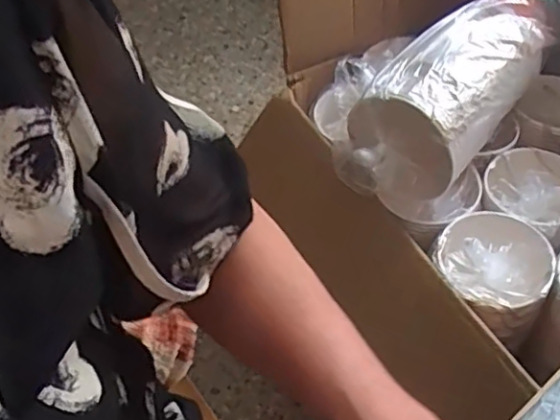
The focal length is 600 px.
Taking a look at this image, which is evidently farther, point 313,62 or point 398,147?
point 313,62

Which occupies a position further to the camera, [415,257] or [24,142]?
[415,257]

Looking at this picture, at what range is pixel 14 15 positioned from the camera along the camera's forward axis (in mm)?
222

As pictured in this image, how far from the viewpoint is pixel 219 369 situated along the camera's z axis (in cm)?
115.7

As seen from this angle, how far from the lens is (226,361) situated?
3.825 ft

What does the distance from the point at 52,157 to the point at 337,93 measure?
2.502 feet

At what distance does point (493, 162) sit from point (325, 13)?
35.7 centimetres

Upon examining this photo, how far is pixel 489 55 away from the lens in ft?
2.65

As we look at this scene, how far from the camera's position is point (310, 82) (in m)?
1.04

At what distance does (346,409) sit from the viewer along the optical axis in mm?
338

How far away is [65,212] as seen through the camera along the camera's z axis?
240mm

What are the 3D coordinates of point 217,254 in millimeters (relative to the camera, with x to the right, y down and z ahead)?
(-34, 26, 364)

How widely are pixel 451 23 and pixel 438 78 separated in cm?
12.9

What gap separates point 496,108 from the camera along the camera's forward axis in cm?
81.1

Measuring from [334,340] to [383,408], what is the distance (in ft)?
0.17

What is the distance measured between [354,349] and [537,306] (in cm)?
46.9

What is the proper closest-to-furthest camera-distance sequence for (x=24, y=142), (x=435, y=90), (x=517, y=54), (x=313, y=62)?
(x=24, y=142) < (x=435, y=90) < (x=517, y=54) < (x=313, y=62)

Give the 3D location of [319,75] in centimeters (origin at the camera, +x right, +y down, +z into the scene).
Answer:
(7.3, -23.0, 104.3)

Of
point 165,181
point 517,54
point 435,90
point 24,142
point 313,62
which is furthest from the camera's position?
point 313,62

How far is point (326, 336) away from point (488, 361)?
1.360 feet

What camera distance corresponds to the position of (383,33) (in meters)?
1.07

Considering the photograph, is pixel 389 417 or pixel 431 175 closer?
pixel 389 417

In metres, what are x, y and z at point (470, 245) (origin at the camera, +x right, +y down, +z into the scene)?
(0.255, 0.047, 0.769)
